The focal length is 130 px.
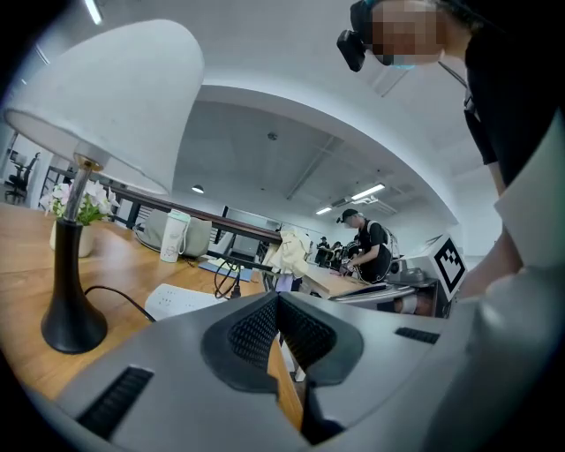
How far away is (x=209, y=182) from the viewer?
15.728 feet

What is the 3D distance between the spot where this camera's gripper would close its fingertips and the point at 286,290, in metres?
0.750

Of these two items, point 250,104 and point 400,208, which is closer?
point 250,104

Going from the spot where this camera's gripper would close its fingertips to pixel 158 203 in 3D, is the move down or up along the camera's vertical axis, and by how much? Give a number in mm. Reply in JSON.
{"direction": "up", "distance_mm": 198}

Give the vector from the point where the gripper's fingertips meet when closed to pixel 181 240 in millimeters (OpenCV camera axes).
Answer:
(-369, -1, 308)

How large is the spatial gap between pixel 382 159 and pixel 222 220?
1774 millimetres

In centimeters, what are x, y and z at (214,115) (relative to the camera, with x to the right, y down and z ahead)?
(-147.7, -249.9, 229.5)

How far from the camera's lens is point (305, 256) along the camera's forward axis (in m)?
0.789

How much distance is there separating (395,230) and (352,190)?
6.345ft

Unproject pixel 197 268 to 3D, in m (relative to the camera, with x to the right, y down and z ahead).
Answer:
(-0.315, 0.162, 0.443)

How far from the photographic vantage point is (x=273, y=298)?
0.322ft

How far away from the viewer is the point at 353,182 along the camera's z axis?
3.595m

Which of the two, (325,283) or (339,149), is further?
(339,149)

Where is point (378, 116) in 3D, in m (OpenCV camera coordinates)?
(1.215, -1.364, 1.154)

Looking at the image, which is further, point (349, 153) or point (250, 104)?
point (349, 153)

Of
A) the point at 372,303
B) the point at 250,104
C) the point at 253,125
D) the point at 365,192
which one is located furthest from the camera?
the point at 365,192

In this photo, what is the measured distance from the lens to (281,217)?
5.210 metres

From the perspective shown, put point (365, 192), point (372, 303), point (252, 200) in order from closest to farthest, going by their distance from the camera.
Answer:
1. point (372, 303)
2. point (365, 192)
3. point (252, 200)

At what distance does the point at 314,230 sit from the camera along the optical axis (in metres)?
5.351

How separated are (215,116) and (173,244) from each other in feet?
11.098

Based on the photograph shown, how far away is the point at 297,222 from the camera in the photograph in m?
5.266

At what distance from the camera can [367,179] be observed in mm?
3280

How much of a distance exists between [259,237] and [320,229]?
194.76 inches

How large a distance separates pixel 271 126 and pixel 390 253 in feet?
10.329

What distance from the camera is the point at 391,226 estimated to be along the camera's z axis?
145.05 inches

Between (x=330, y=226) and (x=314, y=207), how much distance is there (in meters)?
1.061

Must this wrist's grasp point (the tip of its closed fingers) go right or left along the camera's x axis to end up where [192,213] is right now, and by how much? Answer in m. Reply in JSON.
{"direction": "left", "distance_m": 0.538}
